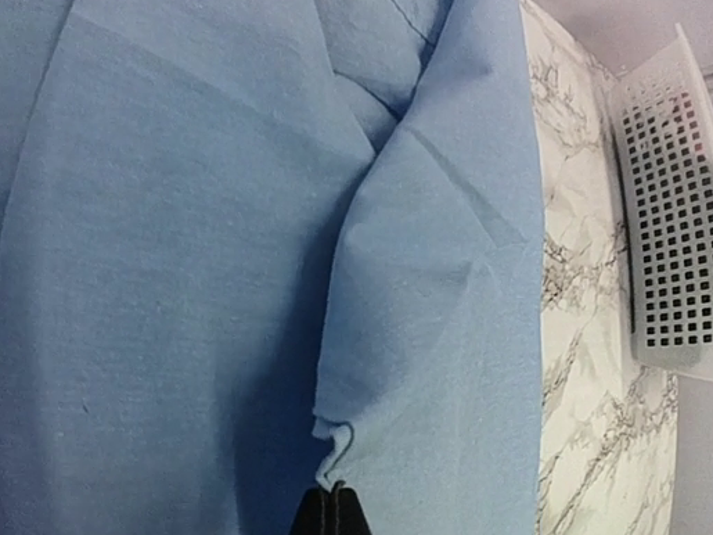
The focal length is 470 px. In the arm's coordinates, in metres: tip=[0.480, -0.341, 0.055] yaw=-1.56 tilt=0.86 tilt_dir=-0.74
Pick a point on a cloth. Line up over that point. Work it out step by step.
Cloth: pixel (215, 246)
Spot straight below the gripper: (254, 474)
Error right in the picture: about -0.014 m
Error up in the picture: about 0.061 m
Picture right, in the arm's axes = (cos(yaw), sin(yaw)) = (cos(-1.56), sin(-1.56)) = (0.011, -1.000)
Picture up, in the arm's axes = (-sin(yaw), cos(yaw)) = (1.000, 0.011)
Move = error right * picture right + error up * picture up = -0.014 * (0.011, -1.000) + 0.061 * (1.000, 0.011) = (0.061, 0.015) m
Goal = tip + move = (0.480, -0.341) + (0.061, 0.015) = (0.541, -0.326) m
Distance to move = sqrt(0.061^2 + 0.015^2) = 0.063 m
Lined up to begin with (within 0.02 m)? 0.063 >= 0.02, so no
